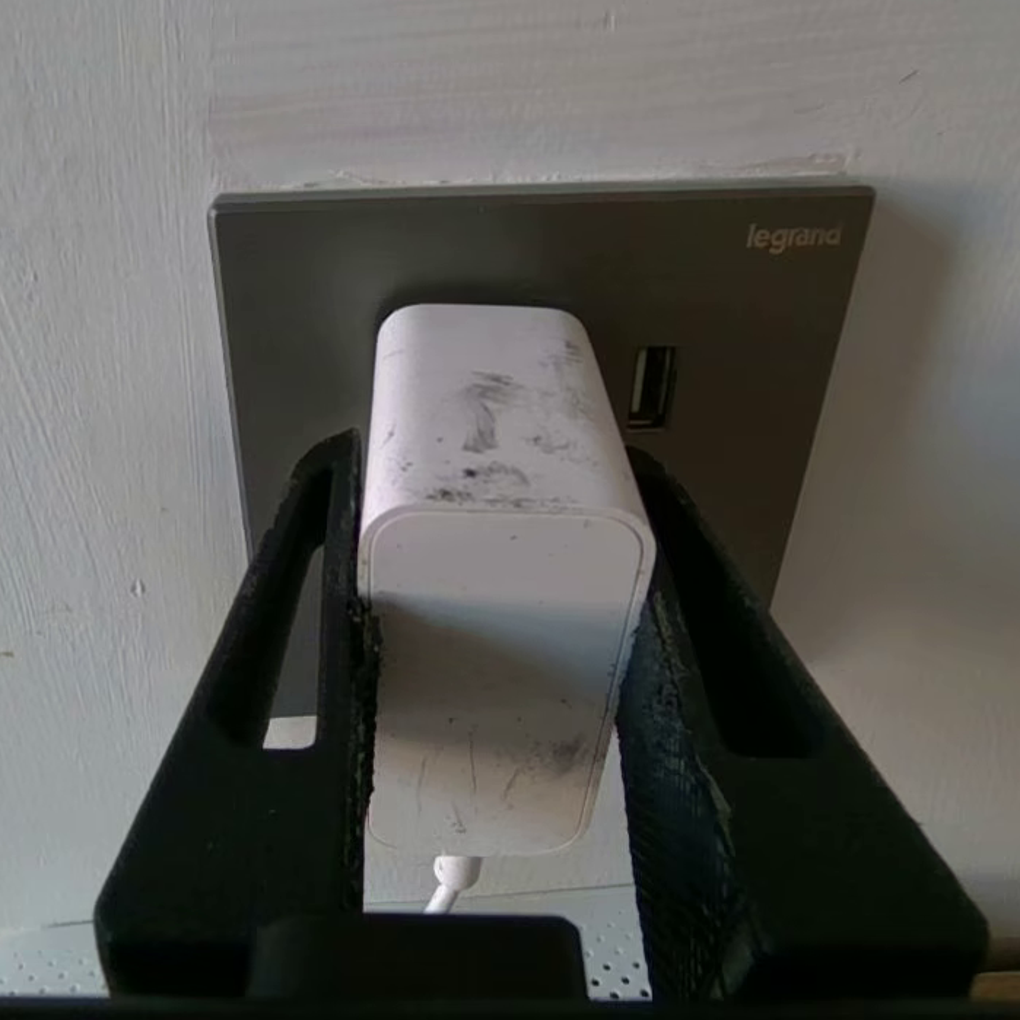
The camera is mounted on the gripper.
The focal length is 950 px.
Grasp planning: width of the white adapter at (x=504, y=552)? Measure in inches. 1.2 in
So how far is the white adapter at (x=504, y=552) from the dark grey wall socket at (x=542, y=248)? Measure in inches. 2.0 in
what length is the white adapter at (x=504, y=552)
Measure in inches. 2.8 in
